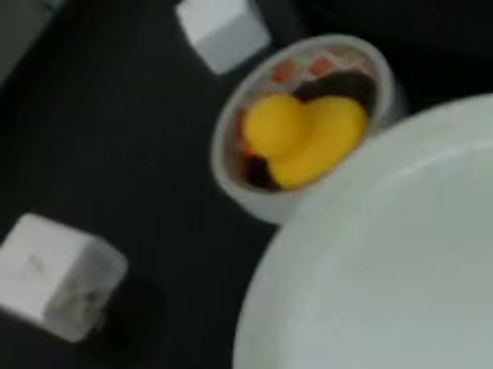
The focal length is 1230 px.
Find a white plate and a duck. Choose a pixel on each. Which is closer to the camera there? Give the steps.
White plate: pixel (467, 317), depth ≈ 46.7 cm
Duck: pixel (301, 138), depth ≈ 52.7 cm
Compare the depths: 46.7 < 52.7
Closer to the camera: white plate
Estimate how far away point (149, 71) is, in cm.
63.2
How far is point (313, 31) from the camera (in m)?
0.59
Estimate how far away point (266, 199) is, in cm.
53.2
